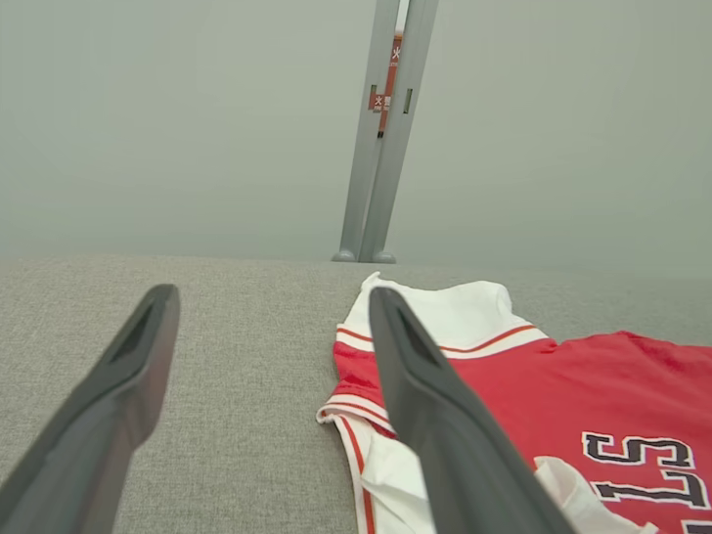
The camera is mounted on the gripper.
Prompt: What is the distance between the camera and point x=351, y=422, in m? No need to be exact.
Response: 0.27 m

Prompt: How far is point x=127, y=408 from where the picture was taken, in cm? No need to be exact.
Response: 7 cm

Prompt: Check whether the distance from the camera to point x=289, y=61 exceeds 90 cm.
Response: No

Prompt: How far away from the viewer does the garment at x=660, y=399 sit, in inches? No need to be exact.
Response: 14 in

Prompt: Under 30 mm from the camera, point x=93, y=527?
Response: No

